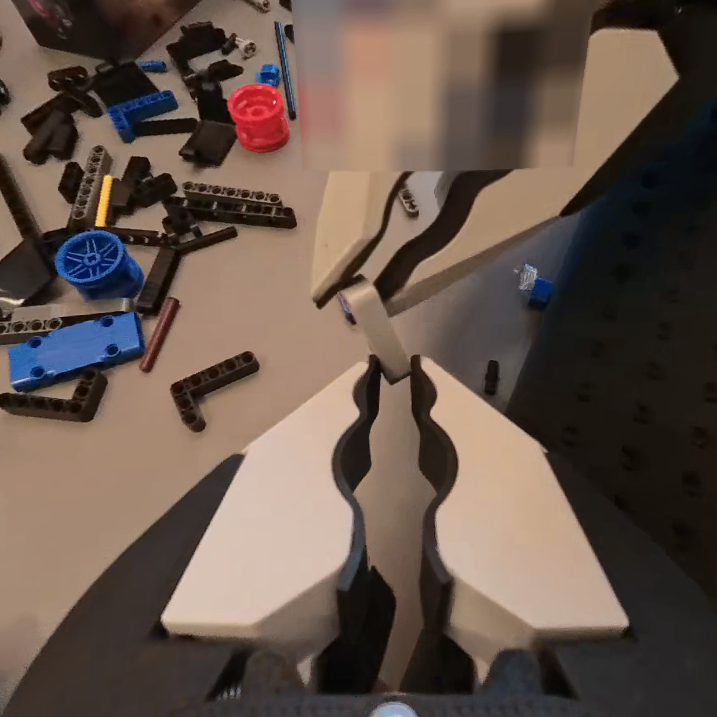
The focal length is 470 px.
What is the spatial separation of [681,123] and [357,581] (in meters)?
0.136

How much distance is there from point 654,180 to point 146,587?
0.278 meters

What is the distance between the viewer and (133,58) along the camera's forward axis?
343mm

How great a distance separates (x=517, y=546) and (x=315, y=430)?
0.160ft

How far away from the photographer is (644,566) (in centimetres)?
6.4

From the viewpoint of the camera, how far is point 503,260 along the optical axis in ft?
0.802

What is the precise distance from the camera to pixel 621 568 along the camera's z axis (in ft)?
0.211

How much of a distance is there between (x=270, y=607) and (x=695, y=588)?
0.062m

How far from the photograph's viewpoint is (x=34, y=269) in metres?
0.246

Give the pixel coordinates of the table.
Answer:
(262,414)

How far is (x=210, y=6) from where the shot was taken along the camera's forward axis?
371mm

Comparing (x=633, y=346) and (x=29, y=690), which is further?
(x=633, y=346)

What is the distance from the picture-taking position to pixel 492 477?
3.31 inches

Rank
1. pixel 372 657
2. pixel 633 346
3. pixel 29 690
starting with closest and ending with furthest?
pixel 29 690
pixel 372 657
pixel 633 346

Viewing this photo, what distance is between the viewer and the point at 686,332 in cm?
19.3

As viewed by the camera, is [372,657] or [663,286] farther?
[663,286]

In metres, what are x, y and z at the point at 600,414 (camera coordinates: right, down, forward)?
(0.098, 0.024, 0.178)

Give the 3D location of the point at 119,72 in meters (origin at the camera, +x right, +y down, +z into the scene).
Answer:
(-0.146, -0.175, 0.331)
